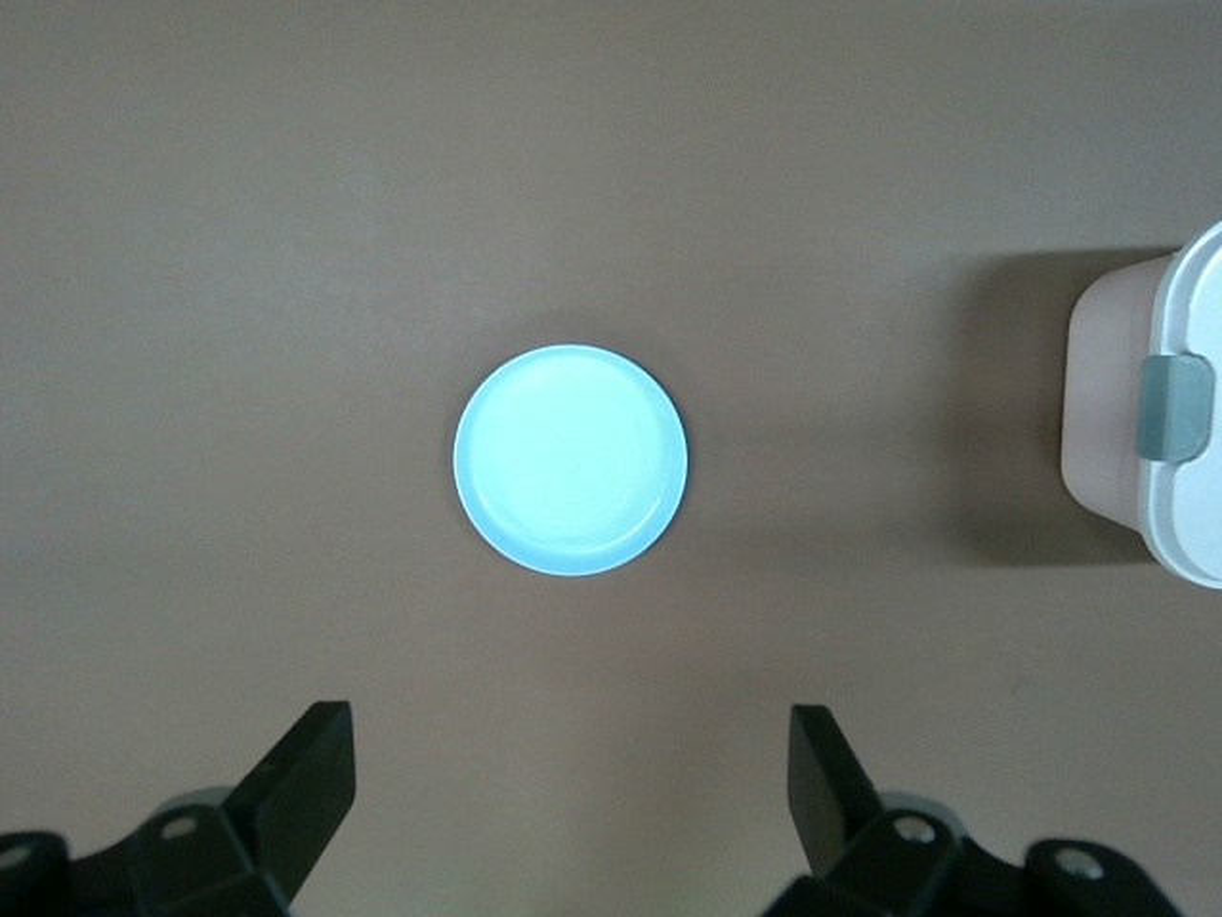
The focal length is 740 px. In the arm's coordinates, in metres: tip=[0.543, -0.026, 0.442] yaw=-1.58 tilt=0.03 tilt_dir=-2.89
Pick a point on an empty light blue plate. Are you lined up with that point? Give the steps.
Empty light blue plate: pixel (571, 461)
Going straight down, the gripper lands at: (600, 477)
Error right in the image ~ -0.023 m
Error up in the image ~ 0.014 m
Image right, in the arm's axes = (cos(yaw), sin(yaw)) = (cos(-1.58), sin(-1.58)) = (-0.009, -1.000)
Image up, in the arm's axes = (-sin(yaw), cos(yaw)) = (1.000, -0.009)
Move = error right * image right + error up * image up = -0.023 * (-0.009, -1.000) + 0.014 * (1.000, -0.009) = (0.014, 0.023) m
New position = tip + move = (0.543, -0.026) + (0.014, 0.023) = (0.557, -0.003) m
Distance to move = sqrt(0.014**2 + 0.023**2) = 0.027 m
Lined up (within 0.02 m)? 0.027 >= 0.02, so no
